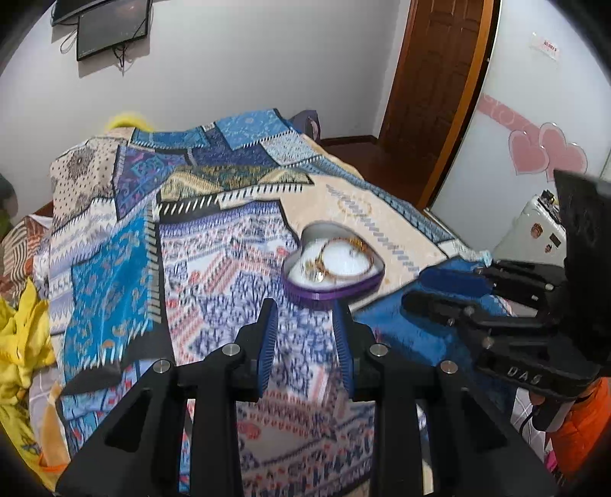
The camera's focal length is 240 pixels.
Answer this for the image: the purple heart-shaped tin at (x=331, y=268) closer to the camera than the wooden door at (x=439, y=84)? (yes/no) Answer: yes
Answer this for the image: the patterned bedspread at (x=214, y=245) closer to the camera than the surface at (x=470, y=159)? (yes/no) Answer: yes
Answer this for the image: the surface at (x=281, y=298) closer to the camera than the surface at (x=457, y=116)? (yes/no) Answer: yes
Answer this for the image: the surface at (x=330, y=145) closer to the camera than the surface at (x=435, y=66)? (yes/no) Answer: no
